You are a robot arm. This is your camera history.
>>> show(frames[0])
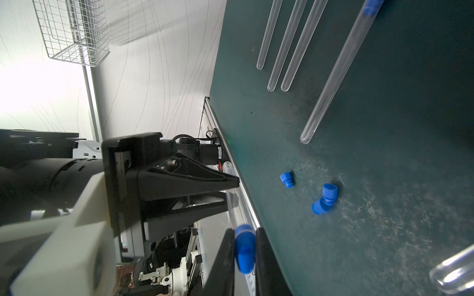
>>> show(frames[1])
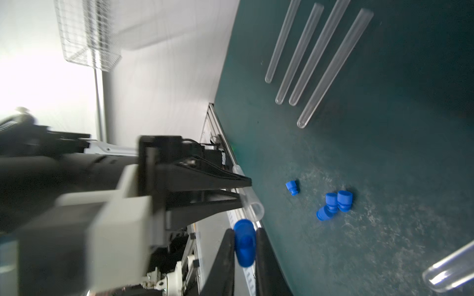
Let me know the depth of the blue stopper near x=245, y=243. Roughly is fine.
8 cm

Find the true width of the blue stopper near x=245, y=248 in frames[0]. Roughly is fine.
1 cm

